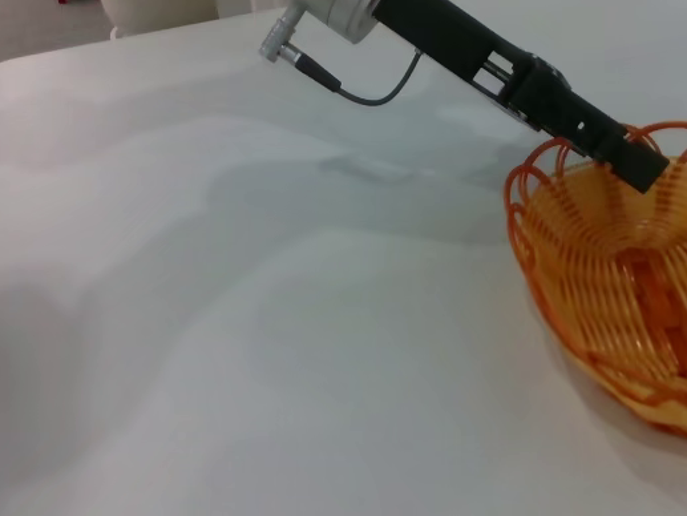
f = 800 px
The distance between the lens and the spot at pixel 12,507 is 12.3 in.
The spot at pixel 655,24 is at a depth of 23.2 in.
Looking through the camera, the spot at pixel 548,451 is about 11.8 in away.
